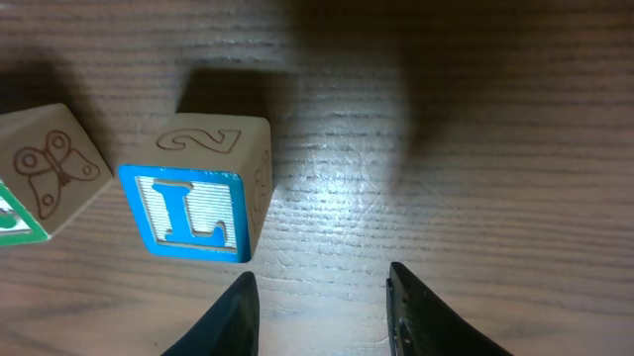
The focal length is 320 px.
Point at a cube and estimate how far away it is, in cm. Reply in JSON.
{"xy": [194, 176], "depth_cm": 7.2}
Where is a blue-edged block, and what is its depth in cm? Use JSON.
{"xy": [176, 241], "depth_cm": 8.5}
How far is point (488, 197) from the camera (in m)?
0.105
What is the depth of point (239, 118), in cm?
9.4
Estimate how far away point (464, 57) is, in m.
0.082
